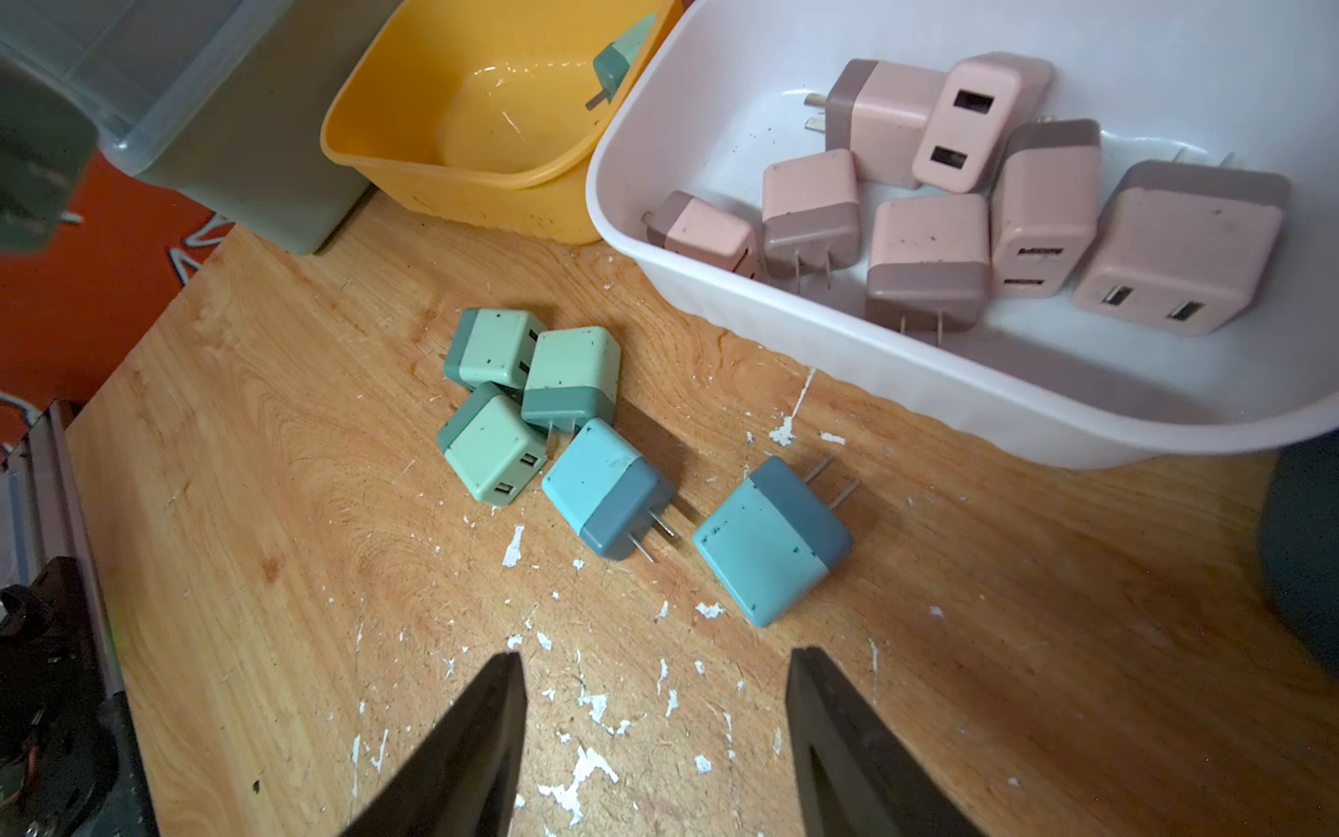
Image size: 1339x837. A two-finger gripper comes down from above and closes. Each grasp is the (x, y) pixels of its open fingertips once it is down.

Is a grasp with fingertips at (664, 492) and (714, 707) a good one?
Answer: No

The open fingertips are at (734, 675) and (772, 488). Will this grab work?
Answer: No

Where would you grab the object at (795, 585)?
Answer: [[709, 603], [840, 485]]

